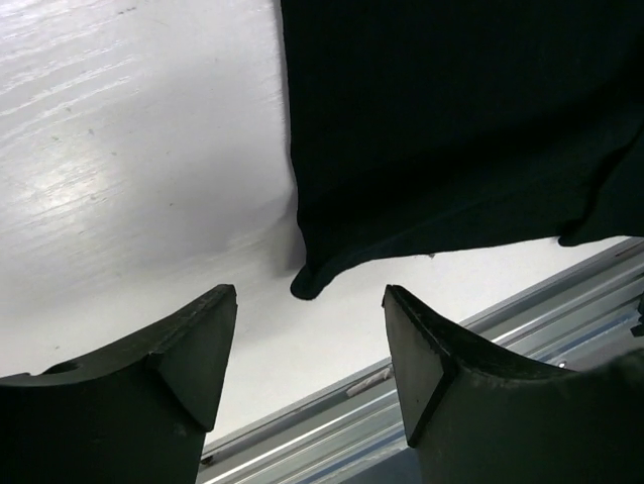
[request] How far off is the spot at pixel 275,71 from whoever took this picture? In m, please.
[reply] It's 0.133 meters away.
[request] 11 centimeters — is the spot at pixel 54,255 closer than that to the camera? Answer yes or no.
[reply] No
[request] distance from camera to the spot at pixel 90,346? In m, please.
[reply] The spot at pixel 90,346 sits about 0.169 meters away.
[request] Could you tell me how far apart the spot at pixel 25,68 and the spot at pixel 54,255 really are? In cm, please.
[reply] About 6.4 centimeters apart.
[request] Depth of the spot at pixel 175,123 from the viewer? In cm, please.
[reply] Roughly 13.2 centimeters.
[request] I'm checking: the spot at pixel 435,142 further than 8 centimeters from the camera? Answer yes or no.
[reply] Yes
